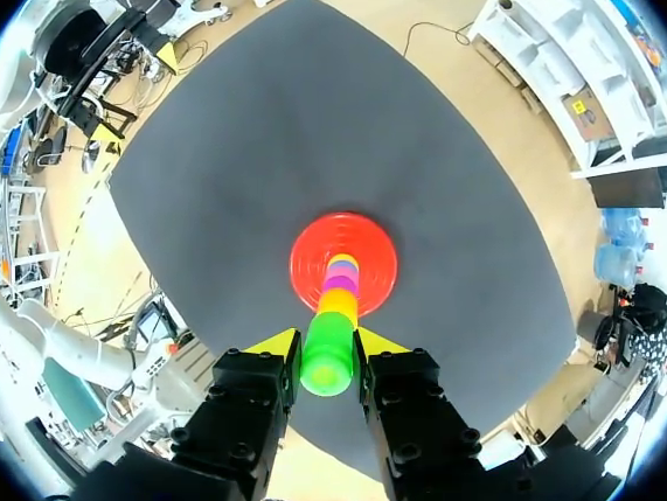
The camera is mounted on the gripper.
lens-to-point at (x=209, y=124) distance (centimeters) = 38.6
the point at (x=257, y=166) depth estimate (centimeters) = 39.2
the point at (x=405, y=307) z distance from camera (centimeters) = 40.6
